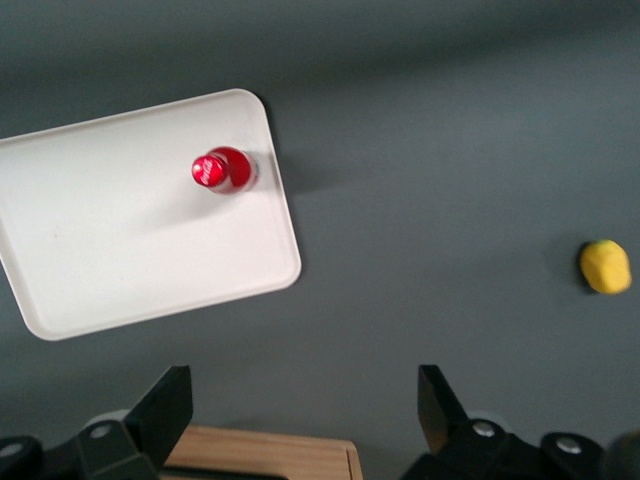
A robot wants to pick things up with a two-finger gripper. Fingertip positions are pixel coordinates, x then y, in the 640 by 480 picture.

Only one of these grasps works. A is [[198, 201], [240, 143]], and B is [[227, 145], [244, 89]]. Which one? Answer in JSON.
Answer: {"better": "A", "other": "misses"}

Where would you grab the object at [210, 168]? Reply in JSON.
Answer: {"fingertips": [[221, 199], [223, 144]]}

